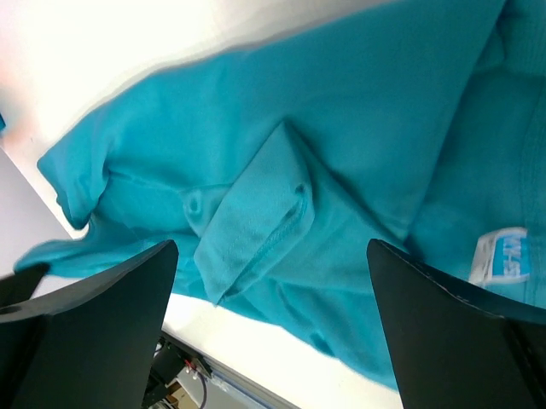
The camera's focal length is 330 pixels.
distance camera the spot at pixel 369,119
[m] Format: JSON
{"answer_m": 0.147}
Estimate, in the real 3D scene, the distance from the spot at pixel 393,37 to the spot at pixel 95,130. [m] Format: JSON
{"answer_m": 0.269}
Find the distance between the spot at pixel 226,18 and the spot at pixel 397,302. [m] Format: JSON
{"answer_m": 0.161}
